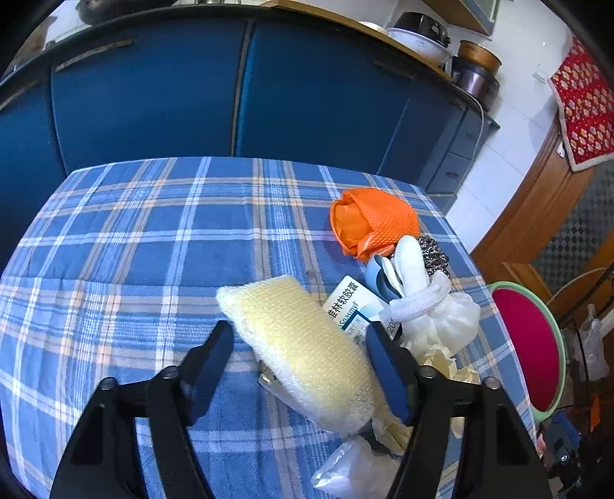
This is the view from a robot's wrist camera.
lens-to-small white medicine box at (351, 303) distance (centimeters): 14.4
nearer item, the point at (269, 407) vs the point at (276, 274): point at (269, 407)
range to the point at (179, 263) (centimeters): 16.2
camera range to the point at (302, 217) (centimeters): 22.2
deeper object, the point at (139, 255) vs the point at (144, 354): point at (139, 255)
the point at (258, 207) depth (from camera) (centimeters): 22.0
3D dist the point at (269, 407) to the point at (179, 263) (centimeters): 12.0
